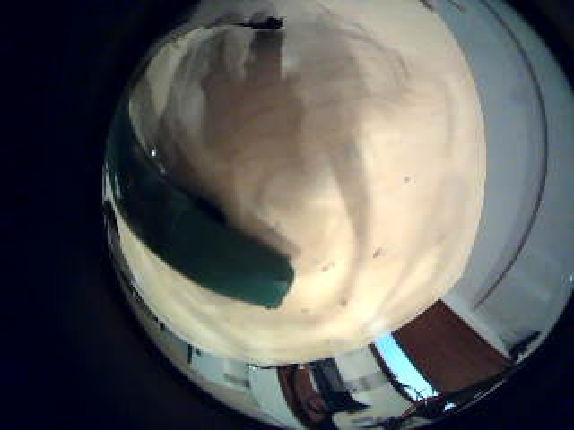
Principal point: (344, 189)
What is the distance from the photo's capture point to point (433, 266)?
0.141m

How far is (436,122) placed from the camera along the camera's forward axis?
8.9 centimetres

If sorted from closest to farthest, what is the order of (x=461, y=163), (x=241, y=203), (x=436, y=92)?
1. (x=241, y=203)
2. (x=436, y=92)
3. (x=461, y=163)

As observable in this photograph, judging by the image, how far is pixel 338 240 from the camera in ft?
0.277

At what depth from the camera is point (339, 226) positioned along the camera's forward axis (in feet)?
0.269

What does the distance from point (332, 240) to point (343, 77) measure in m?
0.098

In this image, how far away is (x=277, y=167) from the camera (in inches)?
2.48

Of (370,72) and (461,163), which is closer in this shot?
(370,72)

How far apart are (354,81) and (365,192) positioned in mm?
67

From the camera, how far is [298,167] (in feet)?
0.218

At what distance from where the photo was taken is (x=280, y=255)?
7.4cm

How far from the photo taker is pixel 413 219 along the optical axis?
0.102m

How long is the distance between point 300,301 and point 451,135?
0.650ft

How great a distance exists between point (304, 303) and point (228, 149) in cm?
12.6

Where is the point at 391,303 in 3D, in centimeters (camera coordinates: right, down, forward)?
(6.1, 14.8, 13.4)

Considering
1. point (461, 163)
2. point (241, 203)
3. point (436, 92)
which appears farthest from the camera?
point (461, 163)

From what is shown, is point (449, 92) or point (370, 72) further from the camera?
point (449, 92)

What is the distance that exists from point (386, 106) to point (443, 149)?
0.067 metres

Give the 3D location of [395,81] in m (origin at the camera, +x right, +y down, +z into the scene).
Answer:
(0.034, -0.072, 0.071)

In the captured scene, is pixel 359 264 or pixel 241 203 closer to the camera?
pixel 241 203

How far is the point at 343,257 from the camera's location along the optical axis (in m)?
0.089

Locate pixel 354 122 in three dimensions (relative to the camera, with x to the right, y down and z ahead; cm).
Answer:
(0.5, -3.7, 7.0)

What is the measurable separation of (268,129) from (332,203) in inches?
2.06
